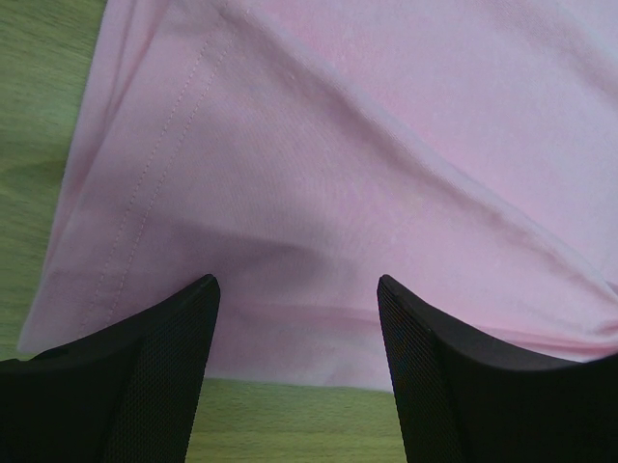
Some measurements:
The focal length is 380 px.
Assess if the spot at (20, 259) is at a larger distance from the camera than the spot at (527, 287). no
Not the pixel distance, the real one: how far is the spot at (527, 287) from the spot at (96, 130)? 24.5cm
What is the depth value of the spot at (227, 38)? 14.0cm
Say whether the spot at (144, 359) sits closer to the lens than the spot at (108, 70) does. yes
